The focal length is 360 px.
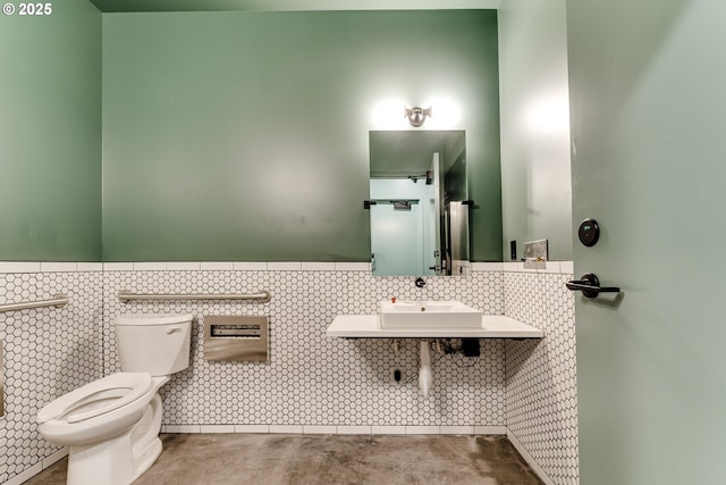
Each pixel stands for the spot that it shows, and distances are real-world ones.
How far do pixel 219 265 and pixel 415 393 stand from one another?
1.56 meters

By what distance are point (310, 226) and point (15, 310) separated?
1.59m

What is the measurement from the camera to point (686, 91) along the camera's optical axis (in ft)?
2.34

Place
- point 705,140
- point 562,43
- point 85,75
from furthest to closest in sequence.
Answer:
point 85,75, point 562,43, point 705,140

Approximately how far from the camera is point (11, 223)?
5.99ft

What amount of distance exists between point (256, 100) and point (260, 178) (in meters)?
0.53

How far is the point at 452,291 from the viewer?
238 cm

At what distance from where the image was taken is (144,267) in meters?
2.41

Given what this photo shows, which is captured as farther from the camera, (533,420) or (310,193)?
(310,193)

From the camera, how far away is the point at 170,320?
7.22ft

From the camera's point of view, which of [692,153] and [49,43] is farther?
[49,43]

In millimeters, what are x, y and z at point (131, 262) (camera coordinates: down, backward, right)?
(138, -2414, -1567)

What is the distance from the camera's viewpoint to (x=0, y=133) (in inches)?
69.5

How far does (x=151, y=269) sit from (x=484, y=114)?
8.13ft

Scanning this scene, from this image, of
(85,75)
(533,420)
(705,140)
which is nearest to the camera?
(705,140)

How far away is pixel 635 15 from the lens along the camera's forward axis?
2.81 ft

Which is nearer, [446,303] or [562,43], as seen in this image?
[562,43]

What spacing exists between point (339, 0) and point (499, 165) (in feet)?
4.96

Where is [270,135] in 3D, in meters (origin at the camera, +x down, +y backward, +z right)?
(-0.72, -2.42, -0.63)

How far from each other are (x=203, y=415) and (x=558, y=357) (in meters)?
2.18

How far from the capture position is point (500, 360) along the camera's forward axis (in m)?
2.36

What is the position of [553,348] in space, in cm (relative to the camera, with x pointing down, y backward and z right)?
(51, -172, 92)

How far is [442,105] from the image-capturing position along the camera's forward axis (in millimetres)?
2410
